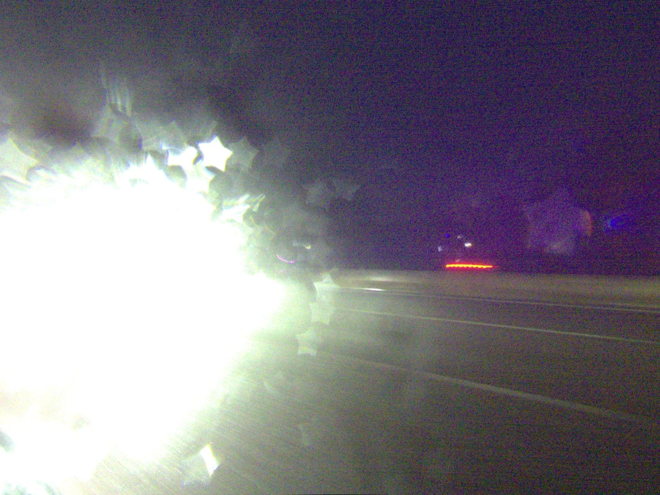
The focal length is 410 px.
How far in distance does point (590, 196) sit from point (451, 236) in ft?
42.6

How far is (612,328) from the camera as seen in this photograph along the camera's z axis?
295 inches

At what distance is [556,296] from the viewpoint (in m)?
11.5

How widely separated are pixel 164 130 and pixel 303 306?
33.3 ft

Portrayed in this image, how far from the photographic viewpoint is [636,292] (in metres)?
10.4

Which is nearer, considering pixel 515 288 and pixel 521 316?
pixel 521 316

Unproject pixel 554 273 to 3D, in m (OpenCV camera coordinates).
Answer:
(6.51, 0.74, 11.75)

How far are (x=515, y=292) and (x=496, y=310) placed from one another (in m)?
2.82

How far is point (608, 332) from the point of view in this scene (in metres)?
7.15

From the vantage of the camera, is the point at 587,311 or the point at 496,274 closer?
the point at 587,311

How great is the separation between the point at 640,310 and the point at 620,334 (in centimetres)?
359

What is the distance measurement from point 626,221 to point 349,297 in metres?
31.6

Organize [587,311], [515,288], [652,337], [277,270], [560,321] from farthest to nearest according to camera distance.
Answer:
[277,270] → [515,288] → [587,311] → [560,321] → [652,337]

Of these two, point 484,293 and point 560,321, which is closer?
point 560,321

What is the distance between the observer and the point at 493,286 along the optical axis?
1290 cm

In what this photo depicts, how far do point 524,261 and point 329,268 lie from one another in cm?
1078

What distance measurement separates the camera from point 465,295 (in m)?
13.3

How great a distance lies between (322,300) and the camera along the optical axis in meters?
13.0

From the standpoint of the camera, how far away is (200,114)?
1.40 m

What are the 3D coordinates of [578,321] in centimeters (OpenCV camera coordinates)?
(501, 146, 816)

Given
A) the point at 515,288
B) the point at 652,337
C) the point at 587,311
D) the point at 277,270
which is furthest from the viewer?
the point at 277,270

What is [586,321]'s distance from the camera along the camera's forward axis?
8.16 meters

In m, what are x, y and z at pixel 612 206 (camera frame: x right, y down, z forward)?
(24.30, -3.43, 34.75)
